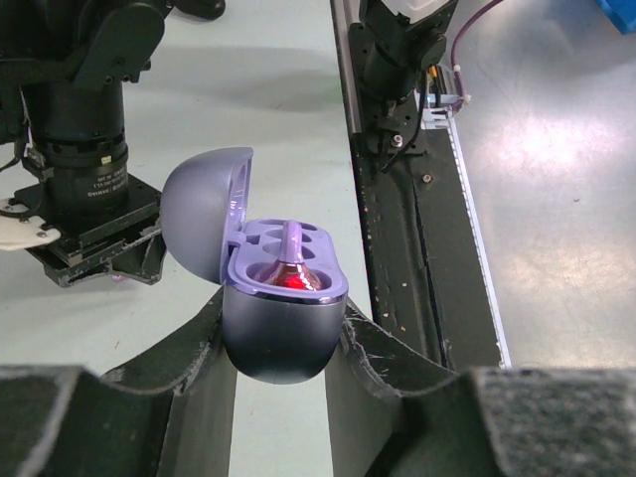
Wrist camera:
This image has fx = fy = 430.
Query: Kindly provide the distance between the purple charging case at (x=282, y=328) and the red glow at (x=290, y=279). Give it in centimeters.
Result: 1.0 cm
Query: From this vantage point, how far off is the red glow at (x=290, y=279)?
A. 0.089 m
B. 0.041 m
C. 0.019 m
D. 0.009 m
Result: A.
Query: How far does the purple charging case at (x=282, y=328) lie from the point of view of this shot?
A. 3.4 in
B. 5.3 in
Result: A.
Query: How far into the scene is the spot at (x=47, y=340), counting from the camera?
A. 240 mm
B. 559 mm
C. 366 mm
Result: C.
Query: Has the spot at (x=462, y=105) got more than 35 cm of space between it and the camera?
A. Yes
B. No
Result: A.
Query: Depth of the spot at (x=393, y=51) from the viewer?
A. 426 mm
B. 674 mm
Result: A.
